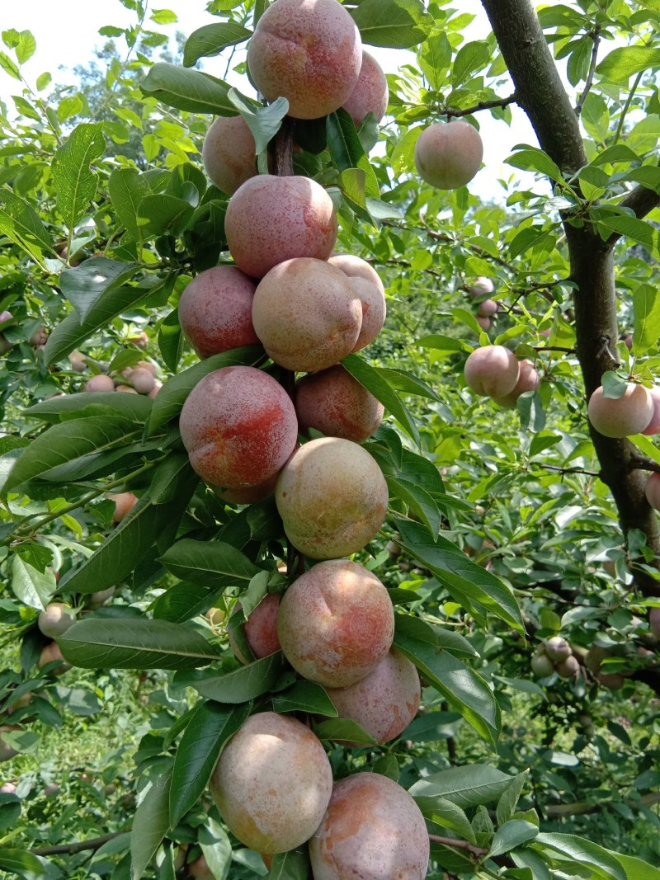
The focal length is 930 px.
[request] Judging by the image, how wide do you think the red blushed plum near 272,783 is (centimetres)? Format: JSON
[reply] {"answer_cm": 5.0}
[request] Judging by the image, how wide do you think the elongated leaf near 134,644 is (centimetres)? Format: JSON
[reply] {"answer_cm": 2.2}
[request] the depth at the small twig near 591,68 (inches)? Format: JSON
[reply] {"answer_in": 28.9}
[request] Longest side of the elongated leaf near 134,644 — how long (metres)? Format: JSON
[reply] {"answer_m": 0.072}
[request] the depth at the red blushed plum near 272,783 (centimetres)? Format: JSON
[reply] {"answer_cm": 39.6}
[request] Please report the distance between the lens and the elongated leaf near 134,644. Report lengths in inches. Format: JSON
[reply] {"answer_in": 16.7}
